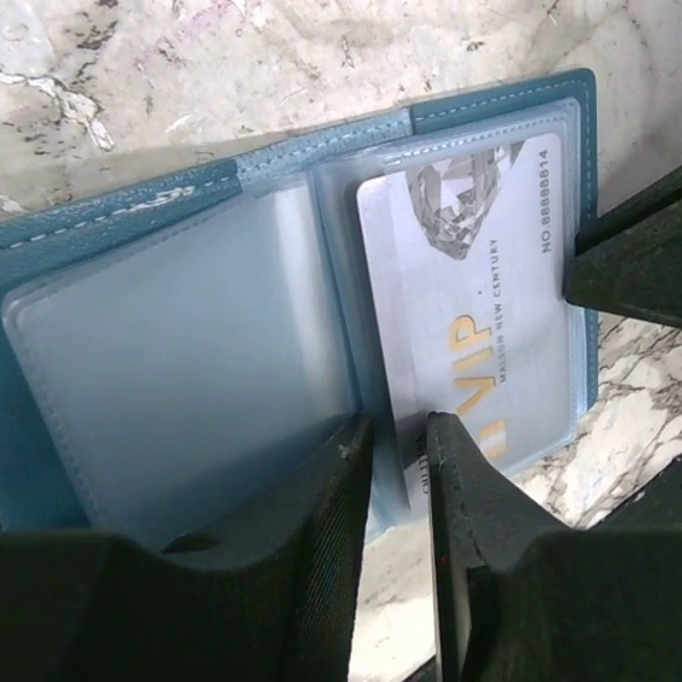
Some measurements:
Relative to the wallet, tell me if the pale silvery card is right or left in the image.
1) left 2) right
2) right

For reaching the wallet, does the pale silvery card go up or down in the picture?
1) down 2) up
1) down

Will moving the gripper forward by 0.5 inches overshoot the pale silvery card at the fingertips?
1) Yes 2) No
2) No

